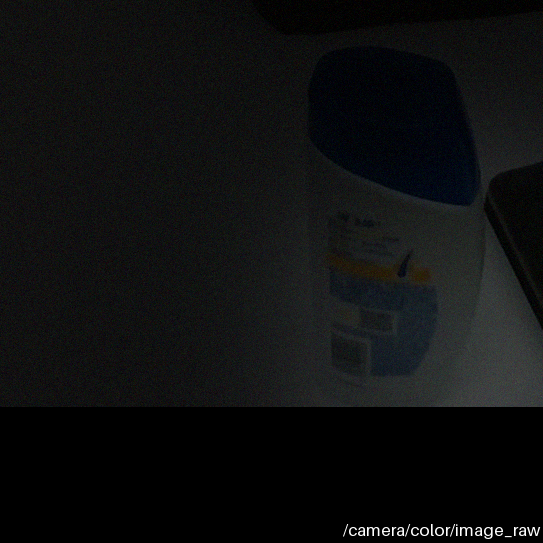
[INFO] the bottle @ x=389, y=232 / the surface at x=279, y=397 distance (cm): 12.8
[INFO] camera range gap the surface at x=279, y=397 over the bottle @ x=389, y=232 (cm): 10.2
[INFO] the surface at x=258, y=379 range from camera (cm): 41.0
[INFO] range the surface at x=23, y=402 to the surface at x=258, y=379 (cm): 9.3
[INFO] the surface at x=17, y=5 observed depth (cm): 55.8
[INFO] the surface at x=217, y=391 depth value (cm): 40.8
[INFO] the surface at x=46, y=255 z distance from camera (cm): 45.6
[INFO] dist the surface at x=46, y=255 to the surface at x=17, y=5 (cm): 16.8
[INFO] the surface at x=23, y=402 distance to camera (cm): 41.2
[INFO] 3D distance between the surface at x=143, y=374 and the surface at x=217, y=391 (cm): 3.2
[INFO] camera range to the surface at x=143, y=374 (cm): 41.5
